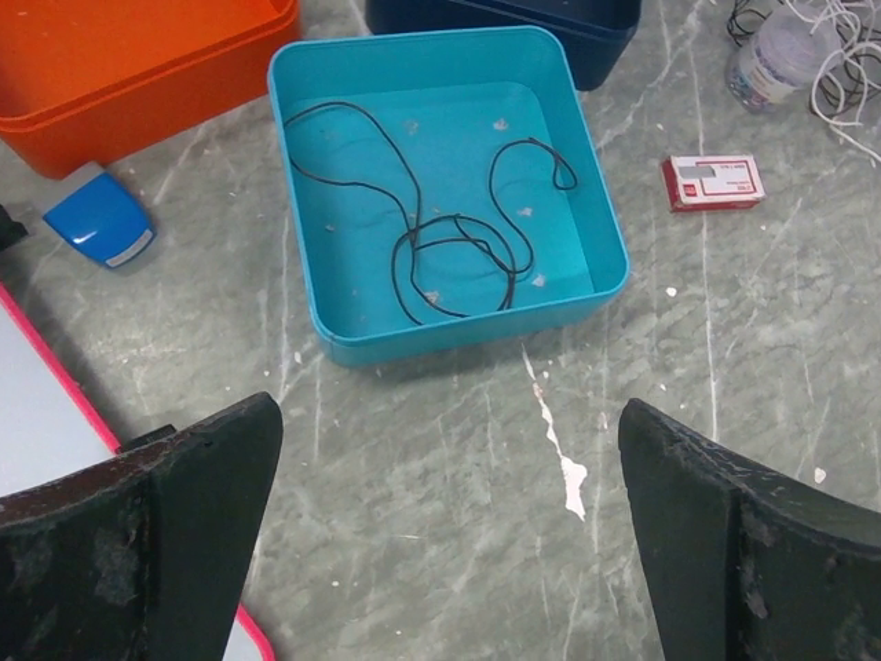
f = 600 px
Which direction, right or left, would the blue eraser travel in this view if relocated farther from the gripper on the same side?
[A] left [B] right
Answer: A
If the right half of the photo were blacked out, could you still see the part of the navy bin at <584, 30>?
[A] no [B] yes
Answer: A
